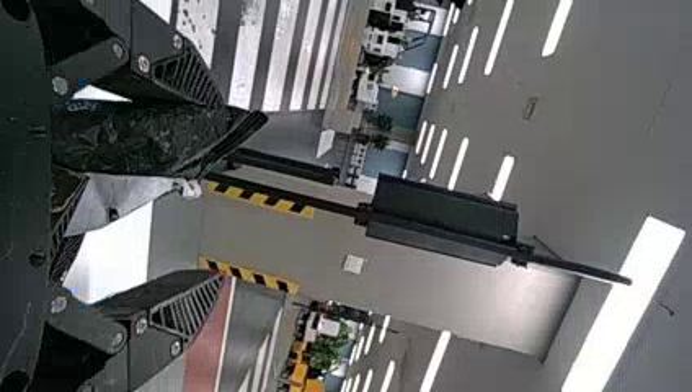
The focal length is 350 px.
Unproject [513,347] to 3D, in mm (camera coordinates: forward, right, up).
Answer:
(2464, 1170, -1077)

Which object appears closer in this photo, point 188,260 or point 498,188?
point 188,260

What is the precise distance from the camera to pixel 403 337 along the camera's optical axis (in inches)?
265.99

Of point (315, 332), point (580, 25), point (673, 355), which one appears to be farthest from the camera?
point (315, 332)

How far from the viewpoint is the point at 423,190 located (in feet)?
5.596

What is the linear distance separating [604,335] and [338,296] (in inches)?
63.50

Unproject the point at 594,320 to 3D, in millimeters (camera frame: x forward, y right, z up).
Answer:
(2086, 1479, -758)

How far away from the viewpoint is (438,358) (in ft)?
15.192

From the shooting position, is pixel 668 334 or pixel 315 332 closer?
pixel 668 334

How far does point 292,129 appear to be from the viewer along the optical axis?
414.8 centimetres

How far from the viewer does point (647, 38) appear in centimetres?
226.2

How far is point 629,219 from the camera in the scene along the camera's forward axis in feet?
6.671

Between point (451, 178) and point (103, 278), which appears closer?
point (103, 278)

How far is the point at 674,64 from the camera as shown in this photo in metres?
1.993

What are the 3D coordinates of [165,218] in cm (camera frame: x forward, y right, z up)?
(198.9, -102.3, -13.6)

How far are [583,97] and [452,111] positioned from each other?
5003 millimetres

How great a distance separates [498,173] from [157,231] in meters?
3.668

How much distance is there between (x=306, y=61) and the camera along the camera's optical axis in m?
4.003

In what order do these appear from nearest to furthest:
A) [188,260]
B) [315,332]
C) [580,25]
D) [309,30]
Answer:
[188,260] → [580,25] → [309,30] → [315,332]

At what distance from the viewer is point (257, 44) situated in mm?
2570

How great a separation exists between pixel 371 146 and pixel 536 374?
30.288ft

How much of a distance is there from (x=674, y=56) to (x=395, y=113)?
9.221m

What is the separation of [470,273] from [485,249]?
830mm
